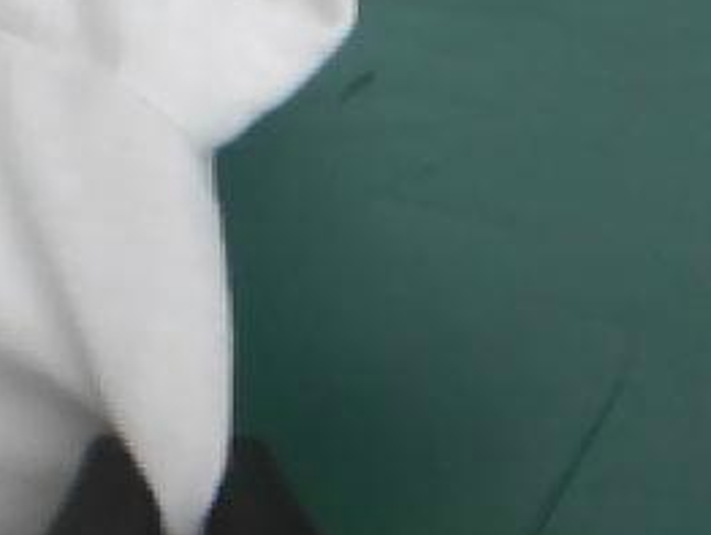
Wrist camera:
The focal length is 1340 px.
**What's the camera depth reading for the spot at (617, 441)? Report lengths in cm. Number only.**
21.5

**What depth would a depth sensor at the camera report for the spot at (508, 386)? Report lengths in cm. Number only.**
21.2

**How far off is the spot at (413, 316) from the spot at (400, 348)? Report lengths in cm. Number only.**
0.5

